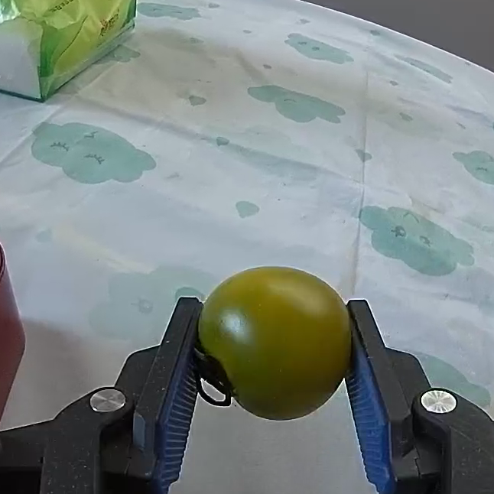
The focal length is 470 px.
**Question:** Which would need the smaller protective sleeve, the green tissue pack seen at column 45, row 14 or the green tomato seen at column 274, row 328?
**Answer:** the green tomato

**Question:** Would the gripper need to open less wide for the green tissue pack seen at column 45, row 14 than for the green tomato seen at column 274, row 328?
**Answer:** no

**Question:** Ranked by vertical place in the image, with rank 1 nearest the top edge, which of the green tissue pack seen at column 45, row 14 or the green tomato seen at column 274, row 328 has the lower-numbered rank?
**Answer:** the green tissue pack

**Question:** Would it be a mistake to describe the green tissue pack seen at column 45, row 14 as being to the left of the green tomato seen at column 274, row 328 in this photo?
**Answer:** no

